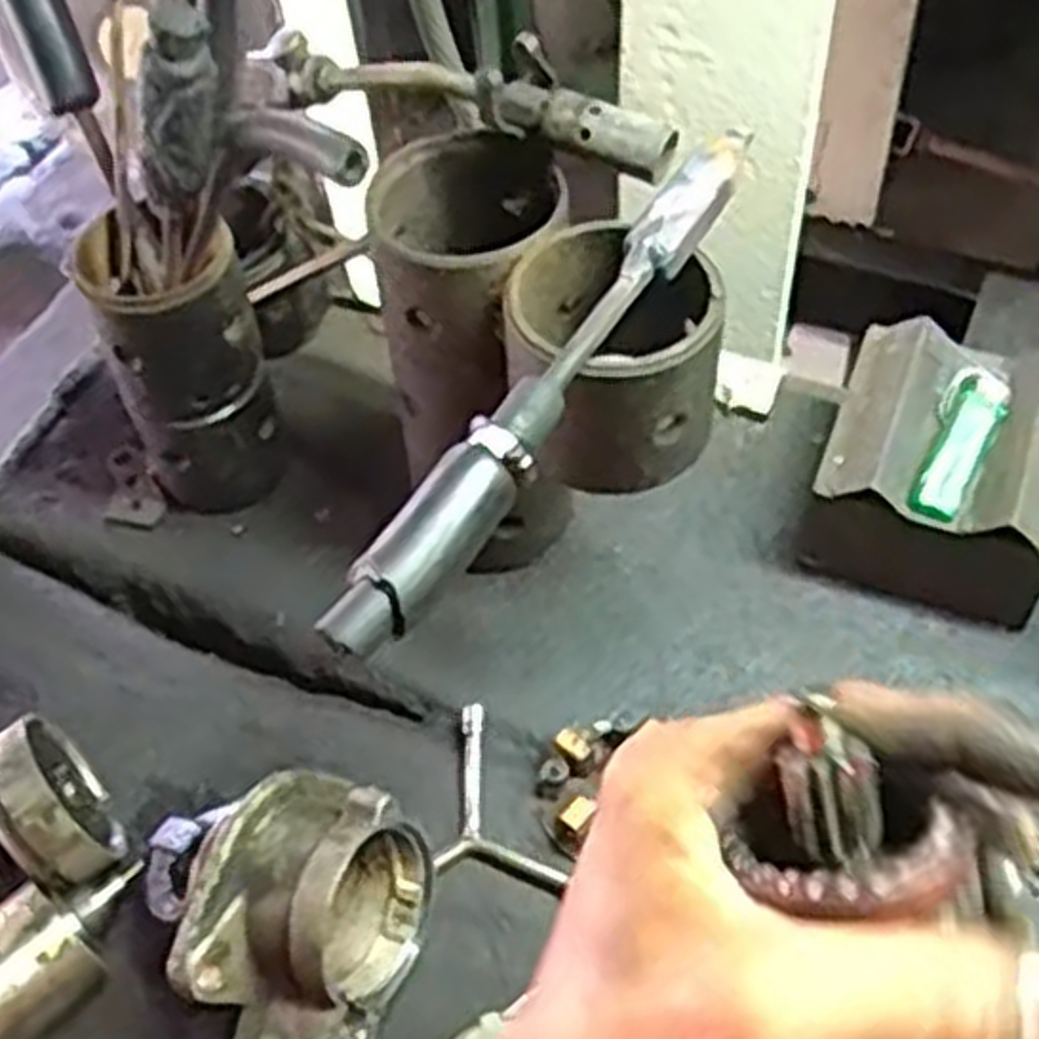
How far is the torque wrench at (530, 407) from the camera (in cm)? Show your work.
Edges: (747, 137), (334, 650)
Physical size parallel to the image plane ≈ 24.5 cm
Size in the image = √((747 - 334)² + (650 - 137)²) = 659 px
Focal length ≈ 1290 px
Depth = focal length × physical size / size in the image = 1290 × 24.5 / 659 = 48.0 cm
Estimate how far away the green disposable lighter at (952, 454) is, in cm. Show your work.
Edges: (989, 370), (925, 518)
Physical size parallel to the image plane ≈ 8.0 cm
Size in the image = √((989 - 925)² + (518 - 370)²) = 161 px
Depth = focal length × physical size / size in the image = 1290 × 8.0 / 161 = 64.1 cm
